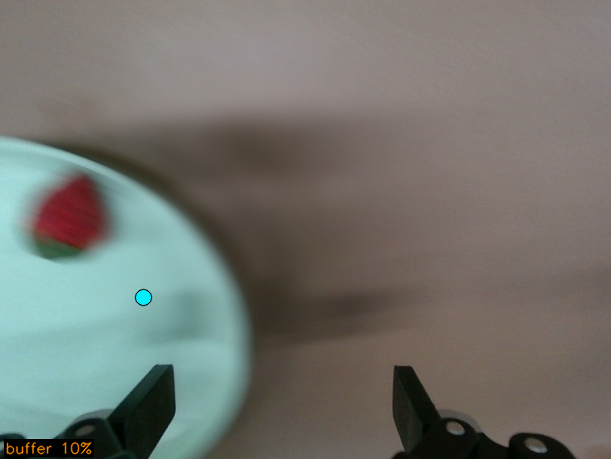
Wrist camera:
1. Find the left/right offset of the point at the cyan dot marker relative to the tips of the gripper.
left by 8 centimetres
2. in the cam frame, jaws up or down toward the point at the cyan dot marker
up
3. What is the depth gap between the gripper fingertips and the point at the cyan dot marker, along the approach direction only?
3 centimetres
